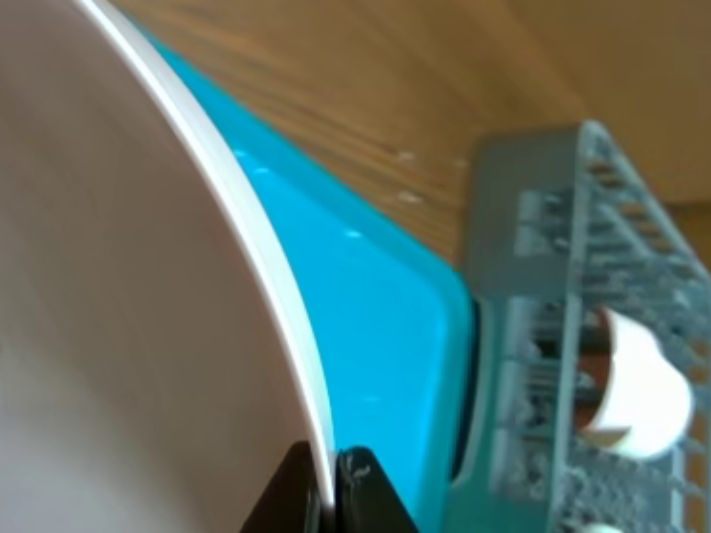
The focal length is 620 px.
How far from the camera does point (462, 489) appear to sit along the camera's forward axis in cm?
48.6

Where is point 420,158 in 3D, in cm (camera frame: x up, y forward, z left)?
(9.1, 52.4, -5.4)

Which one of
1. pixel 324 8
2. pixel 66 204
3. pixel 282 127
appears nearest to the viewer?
pixel 66 204

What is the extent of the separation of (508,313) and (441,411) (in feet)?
0.316

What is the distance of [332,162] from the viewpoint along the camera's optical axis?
0.438m

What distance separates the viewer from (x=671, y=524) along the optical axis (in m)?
0.803

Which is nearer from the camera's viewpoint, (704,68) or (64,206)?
(64,206)

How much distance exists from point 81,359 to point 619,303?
2.060 feet

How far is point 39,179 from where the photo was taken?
103 millimetres

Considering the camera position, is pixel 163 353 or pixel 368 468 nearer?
pixel 368 468

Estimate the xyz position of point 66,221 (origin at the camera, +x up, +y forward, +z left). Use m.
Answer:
(0.008, 0.104, 0.049)

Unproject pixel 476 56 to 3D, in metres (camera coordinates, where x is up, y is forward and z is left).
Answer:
(0.205, 0.607, -0.117)

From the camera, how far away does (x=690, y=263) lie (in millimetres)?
783

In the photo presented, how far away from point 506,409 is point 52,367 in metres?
0.424

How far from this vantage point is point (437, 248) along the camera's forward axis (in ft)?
1.761

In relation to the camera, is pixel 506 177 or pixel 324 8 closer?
pixel 324 8

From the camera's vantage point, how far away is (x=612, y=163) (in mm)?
592

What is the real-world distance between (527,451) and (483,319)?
11.0 centimetres

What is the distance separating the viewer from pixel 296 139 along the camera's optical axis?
41.2 centimetres

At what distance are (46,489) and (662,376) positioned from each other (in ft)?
1.903

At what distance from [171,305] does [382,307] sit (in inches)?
14.65

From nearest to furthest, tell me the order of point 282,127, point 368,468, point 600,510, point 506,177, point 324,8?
point 368,468 → point 282,127 → point 324,8 → point 506,177 → point 600,510

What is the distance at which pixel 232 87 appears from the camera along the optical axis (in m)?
0.374
